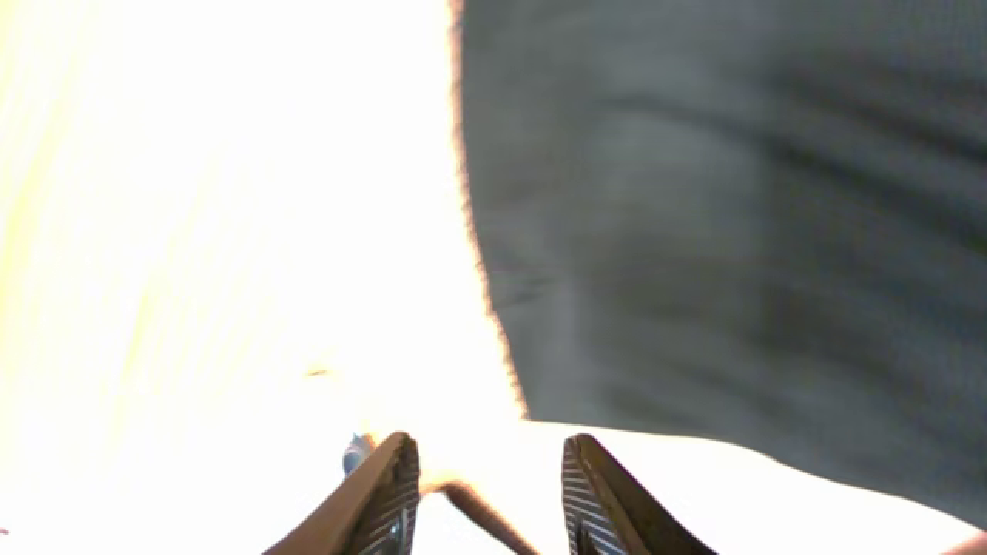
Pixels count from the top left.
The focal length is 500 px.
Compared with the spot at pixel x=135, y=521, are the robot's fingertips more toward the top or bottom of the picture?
Top.
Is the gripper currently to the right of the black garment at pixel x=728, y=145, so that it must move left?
No.
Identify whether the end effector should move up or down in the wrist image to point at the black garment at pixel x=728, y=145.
up
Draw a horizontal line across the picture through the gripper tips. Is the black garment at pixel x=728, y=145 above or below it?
Above.
